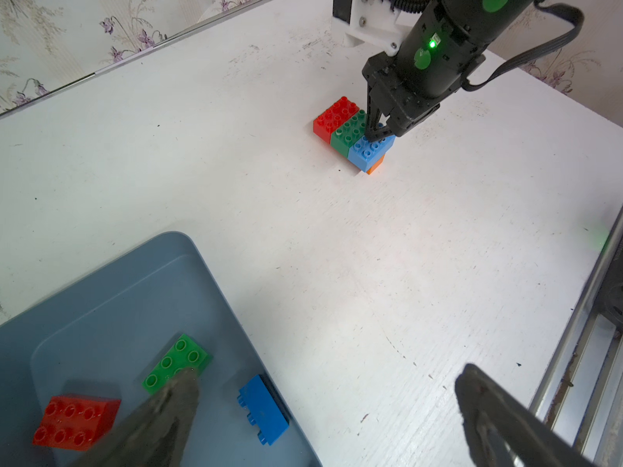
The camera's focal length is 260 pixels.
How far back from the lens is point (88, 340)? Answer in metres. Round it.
Seen from the camera, point (88, 340) lies at a depth of 0.28 m.
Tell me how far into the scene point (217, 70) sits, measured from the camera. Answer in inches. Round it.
From the viewpoint of this photo, point (217, 70) is 18 in away.
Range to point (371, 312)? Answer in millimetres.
Relative to the camera, point (371, 312) sits at a depth of 288 mm.
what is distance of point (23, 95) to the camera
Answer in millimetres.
The camera sees point (23, 95) at a depth of 422 mm.
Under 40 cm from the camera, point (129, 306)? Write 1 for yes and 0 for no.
1
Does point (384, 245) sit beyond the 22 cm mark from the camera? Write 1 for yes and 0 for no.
1
